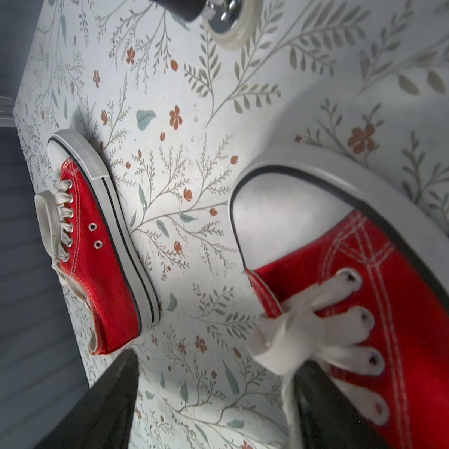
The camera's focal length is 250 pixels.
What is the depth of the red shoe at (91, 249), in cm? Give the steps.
Real span ≈ 23.4 cm
Edges: (49, 139), (127, 342)
Span in the image = √((127 - 49)² + (342 - 139)²) = 217 px
Depth = focal length · real span / span in the image = 250 · 23.4 / 217 = 27.0 cm
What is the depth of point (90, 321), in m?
0.469
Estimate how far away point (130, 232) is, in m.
0.300
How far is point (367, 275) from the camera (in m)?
0.106
